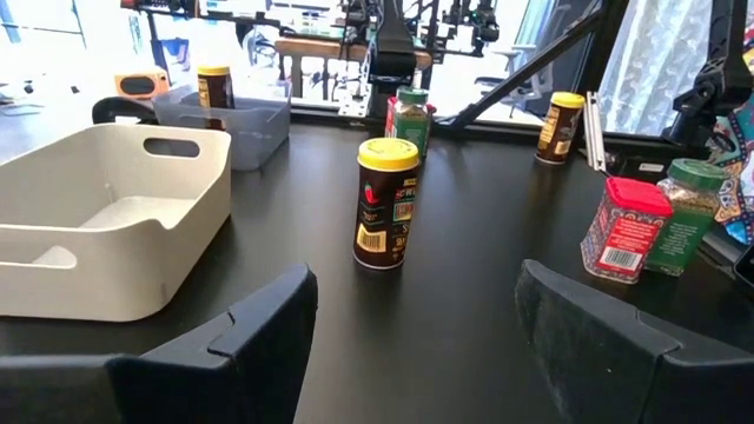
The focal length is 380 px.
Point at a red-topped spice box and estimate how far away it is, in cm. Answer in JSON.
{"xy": [634, 211], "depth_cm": 33.2}
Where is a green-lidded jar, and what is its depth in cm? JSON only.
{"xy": [409, 130], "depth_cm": 55.4}
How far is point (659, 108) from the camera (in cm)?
241.9
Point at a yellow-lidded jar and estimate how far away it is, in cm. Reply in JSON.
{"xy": [389, 154], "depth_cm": 31.2}
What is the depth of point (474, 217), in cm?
47.5
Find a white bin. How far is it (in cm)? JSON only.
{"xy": [116, 210], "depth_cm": 41.1}
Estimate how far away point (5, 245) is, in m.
0.239
